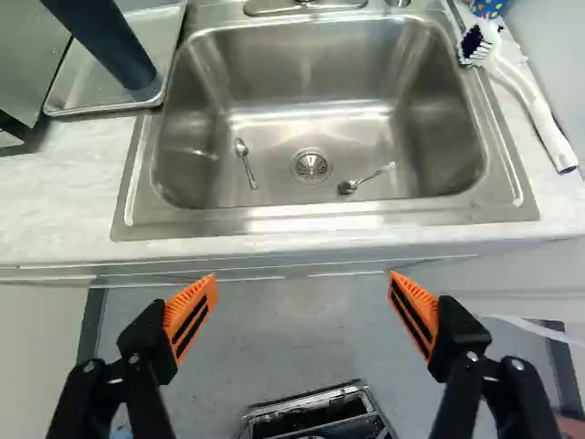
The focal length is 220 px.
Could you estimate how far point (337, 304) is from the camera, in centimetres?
113 cm
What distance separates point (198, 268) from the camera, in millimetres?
372 mm
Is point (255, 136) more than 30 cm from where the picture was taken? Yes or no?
yes
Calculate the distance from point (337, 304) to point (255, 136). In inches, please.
35 in
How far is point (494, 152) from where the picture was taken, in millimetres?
333 mm
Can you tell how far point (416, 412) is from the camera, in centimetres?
98 cm
